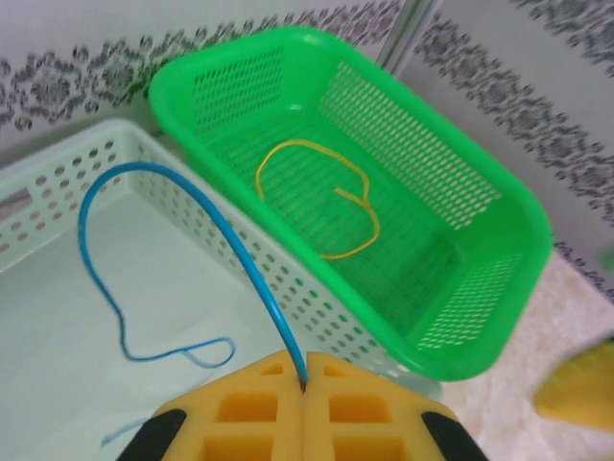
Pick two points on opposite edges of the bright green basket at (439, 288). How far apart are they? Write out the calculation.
Real span ≈ 37.3 cm
Edges: (218, 45), (514, 324)
Span in pixels = √((514 - 218)² + (324 - 45)²) = 407 px
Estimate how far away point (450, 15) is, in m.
0.562
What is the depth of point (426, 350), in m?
0.337
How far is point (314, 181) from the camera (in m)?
0.446
